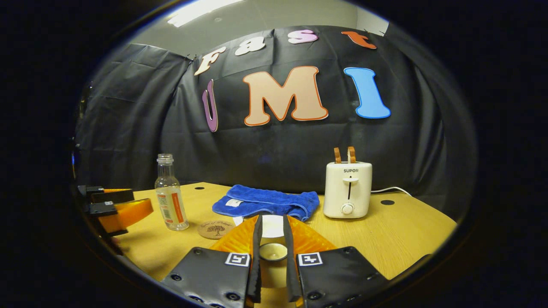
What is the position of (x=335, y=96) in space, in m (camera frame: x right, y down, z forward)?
(0.258, -0.294, 0.480)

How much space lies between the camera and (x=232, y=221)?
32.6cm

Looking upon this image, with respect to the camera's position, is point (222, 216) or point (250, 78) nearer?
point (222, 216)

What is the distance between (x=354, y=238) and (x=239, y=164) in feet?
1.996

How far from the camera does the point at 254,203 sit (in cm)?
41.6

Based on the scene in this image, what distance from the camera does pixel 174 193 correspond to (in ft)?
0.758

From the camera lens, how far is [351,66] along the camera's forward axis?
425 millimetres

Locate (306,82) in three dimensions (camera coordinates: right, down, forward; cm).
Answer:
(14.4, -38.2, 50.8)

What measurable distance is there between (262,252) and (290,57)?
820 mm

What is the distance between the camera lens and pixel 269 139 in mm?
602

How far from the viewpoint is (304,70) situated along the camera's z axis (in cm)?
50.5

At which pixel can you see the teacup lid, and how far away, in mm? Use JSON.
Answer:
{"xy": [273, 251], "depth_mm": 88}

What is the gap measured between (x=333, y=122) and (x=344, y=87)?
19.9 centimetres

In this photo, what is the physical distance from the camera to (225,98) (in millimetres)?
658

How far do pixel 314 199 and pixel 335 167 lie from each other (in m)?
0.162

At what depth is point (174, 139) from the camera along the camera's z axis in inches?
31.00

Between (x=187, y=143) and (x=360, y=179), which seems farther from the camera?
(x=187, y=143)

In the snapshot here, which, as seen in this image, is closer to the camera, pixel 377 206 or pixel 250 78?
pixel 377 206
